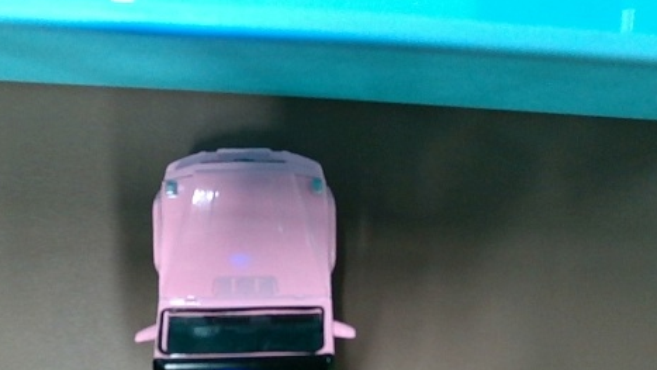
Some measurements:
In reality, the pink jeep toy seen at (244, 217) is 0.048 meters wide.
The z-distance from the camera to the pink jeep toy seen at (244, 217) is 0.145 meters.
